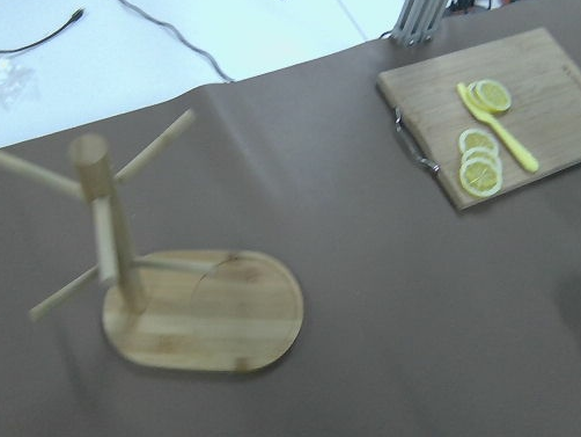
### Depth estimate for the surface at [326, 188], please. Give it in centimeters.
71.0 centimeters.

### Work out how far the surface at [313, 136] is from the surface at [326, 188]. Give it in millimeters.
86 millimeters.

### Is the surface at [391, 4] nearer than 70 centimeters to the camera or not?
No.

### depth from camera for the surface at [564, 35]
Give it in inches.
36.3 inches.

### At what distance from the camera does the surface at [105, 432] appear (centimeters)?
53.7 centimeters.

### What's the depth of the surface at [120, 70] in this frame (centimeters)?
89.2 centimeters.

